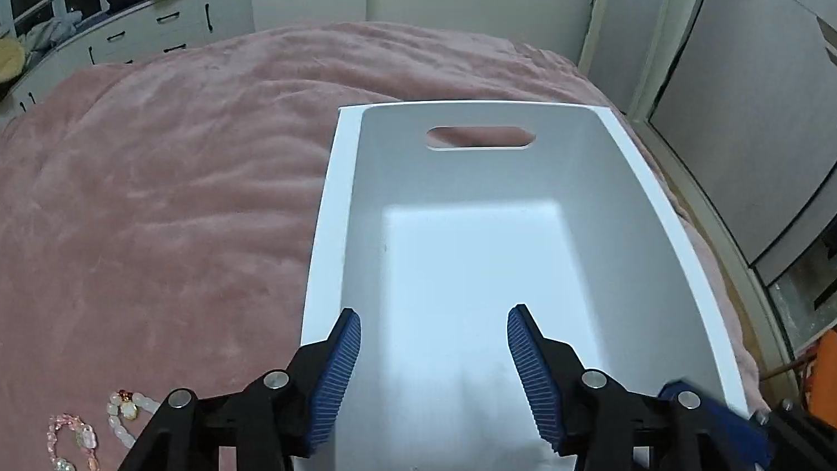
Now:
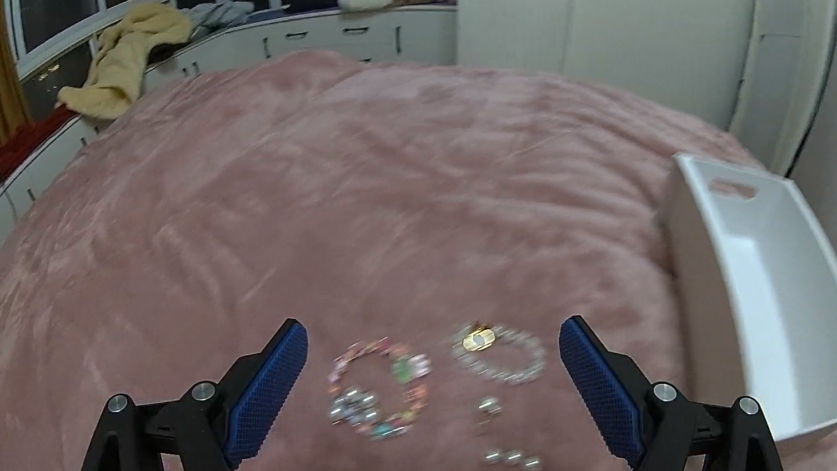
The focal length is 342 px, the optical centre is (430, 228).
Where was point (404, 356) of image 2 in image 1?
[80, 428]
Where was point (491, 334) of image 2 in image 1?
[133, 404]
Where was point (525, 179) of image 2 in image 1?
[199, 184]
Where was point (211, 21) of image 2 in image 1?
[42, 44]
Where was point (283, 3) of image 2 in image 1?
[107, 4]
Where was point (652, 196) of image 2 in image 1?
hidden
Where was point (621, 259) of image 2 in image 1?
[280, 285]
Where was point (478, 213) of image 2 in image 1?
[138, 249]
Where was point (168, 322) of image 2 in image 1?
out of view
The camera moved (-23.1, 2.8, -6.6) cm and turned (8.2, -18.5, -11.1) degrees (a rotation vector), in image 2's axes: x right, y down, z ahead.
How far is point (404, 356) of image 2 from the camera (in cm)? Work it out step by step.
Match in image 1: (80, 428)
Lens distortion: too large to triangulate
Estimated depth ≈ 24.6 cm
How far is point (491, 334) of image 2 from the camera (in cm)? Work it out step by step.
Match in image 1: (133, 404)
Lens distortion: too large to triangulate
Estimated depth ≈ 26.1 cm
